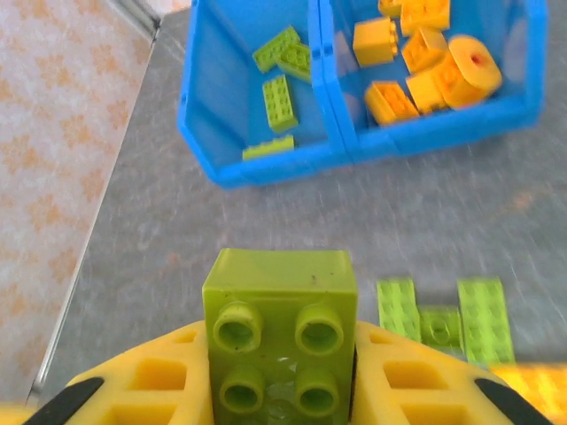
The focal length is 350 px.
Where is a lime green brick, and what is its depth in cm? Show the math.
Position in the image: (267, 57)
Endpoints: (256, 64), (297, 34)
Size in the image = sqrt((297 - 256)^2 + (64 - 34)^2) = 51 px
Real size: about 6.5 cm
Distance from the camera = focal length * real size / size in the image = 350 * 6.5 / 51 = 44.6 cm
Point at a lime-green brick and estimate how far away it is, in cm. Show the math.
Position in the image: (280, 307)
Endpoints: (207, 336), (353, 336)
Size in the image = 353 - 207 = 146 px
Real size: about 3.0 cm
Distance from the camera = focal length * real size / size in the image = 350 * 3.0 / 146 = 7.2 cm
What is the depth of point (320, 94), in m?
0.286
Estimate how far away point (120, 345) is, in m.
0.429
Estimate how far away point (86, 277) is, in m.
0.495
